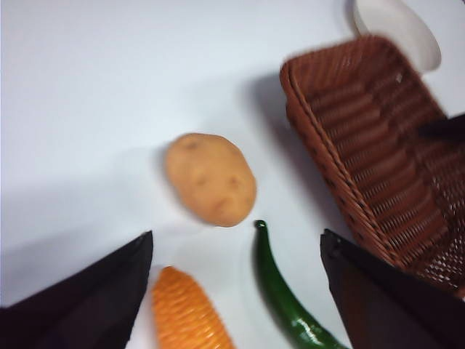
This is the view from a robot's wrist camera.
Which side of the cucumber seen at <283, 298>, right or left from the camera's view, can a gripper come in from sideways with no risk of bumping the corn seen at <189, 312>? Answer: Right.
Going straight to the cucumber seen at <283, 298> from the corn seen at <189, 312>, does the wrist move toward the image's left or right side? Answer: Right.
